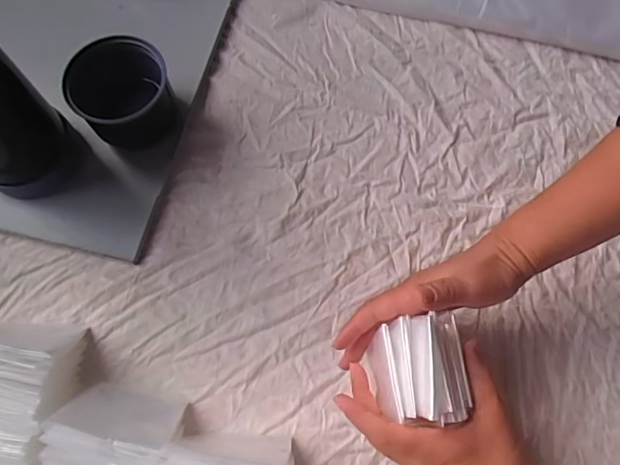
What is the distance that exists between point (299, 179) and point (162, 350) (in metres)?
0.204

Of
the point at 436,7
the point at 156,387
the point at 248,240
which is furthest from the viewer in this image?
the point at 436,7

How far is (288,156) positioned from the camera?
488 millimetres

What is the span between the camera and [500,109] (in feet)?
1.654

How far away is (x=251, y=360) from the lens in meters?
0.425

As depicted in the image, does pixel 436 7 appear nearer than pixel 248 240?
No

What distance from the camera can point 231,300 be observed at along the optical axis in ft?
1.450

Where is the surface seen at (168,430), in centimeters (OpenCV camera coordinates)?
(-11.1, 15.5, 38.1)

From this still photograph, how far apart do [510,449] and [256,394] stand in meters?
0.203

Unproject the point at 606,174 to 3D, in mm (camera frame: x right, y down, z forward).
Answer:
(191, -37, 313)

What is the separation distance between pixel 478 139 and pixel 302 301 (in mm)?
244

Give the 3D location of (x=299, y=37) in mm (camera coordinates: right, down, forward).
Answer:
(-11, -215, 538)

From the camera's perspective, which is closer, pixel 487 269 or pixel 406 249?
pixel 487 269

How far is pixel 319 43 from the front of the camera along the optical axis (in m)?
0.536

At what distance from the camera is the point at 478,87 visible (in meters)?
0.512

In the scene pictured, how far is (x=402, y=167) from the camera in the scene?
484 mm

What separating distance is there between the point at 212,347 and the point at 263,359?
0.153 feet

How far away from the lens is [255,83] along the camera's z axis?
51.7 cm

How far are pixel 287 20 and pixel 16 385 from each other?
44.0cm

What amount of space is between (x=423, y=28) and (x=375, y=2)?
0.060m

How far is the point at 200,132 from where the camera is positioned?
503mm

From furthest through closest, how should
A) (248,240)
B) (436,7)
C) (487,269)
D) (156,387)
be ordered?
1. (436,7)
2. (248,240)
3. (156,387)
4. (487,269)

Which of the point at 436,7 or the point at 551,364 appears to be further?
the point at 436,7
